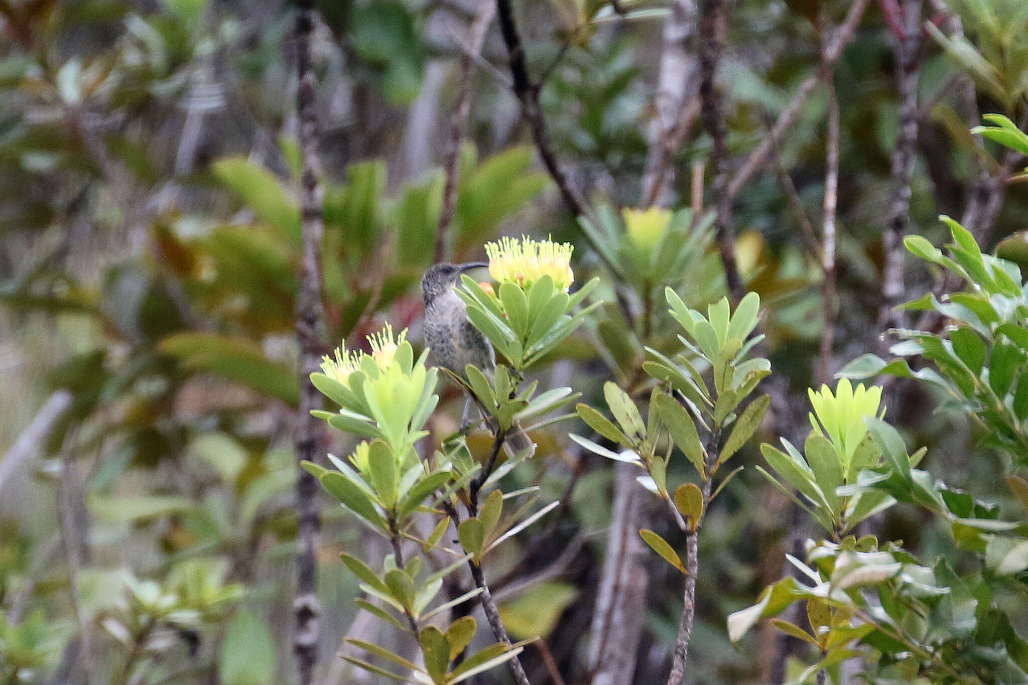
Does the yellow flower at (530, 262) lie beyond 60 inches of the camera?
no

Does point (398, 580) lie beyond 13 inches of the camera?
yes

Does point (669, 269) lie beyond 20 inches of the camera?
yes

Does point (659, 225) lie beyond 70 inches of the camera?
no

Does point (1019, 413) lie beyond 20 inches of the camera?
yes

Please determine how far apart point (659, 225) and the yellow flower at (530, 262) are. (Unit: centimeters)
28.0

